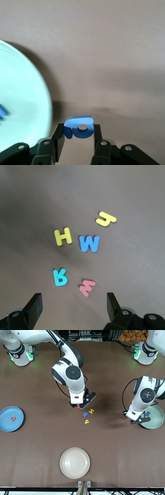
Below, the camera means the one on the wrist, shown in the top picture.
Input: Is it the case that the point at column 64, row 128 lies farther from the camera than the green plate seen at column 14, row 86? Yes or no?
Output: No.
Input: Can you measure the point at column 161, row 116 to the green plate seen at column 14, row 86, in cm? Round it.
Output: 23 cm.
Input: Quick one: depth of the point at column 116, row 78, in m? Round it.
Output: 0.20 m.
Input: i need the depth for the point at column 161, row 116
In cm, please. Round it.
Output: 20 cm.
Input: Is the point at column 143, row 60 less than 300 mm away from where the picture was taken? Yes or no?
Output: Yes.
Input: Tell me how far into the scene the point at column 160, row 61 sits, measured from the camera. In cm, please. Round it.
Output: 19 cm.
